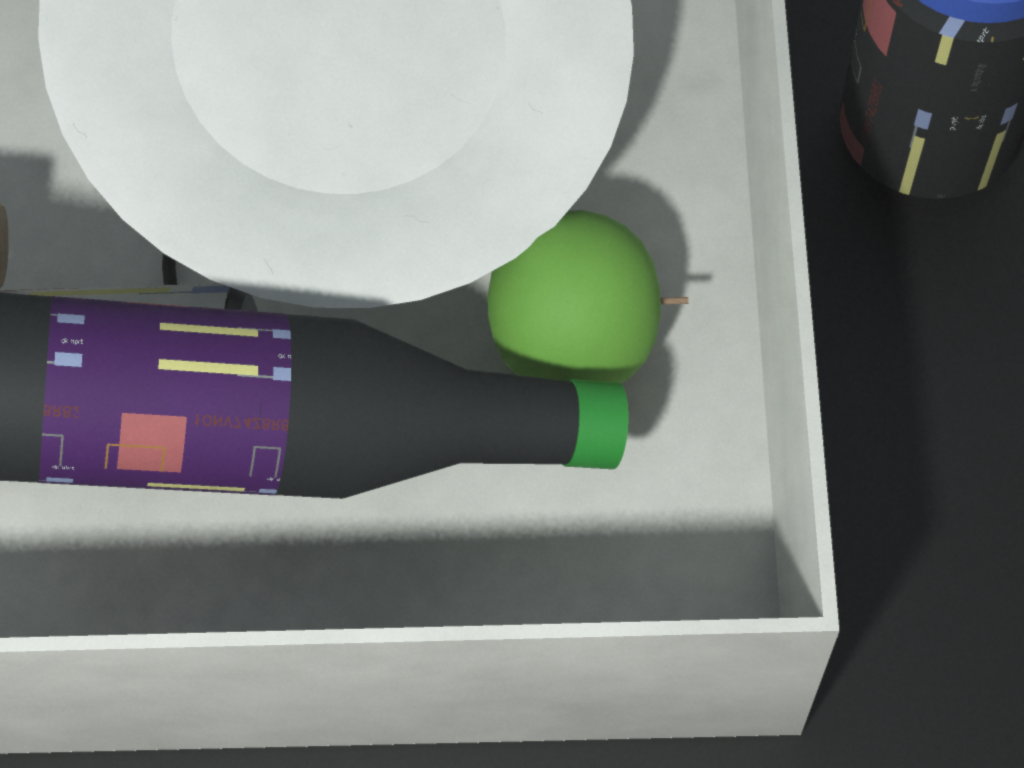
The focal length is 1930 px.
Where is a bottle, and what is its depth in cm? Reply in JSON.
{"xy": [267, 403], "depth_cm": 60.7}
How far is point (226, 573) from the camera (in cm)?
70.0
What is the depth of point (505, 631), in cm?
56.5
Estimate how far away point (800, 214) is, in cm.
61.9
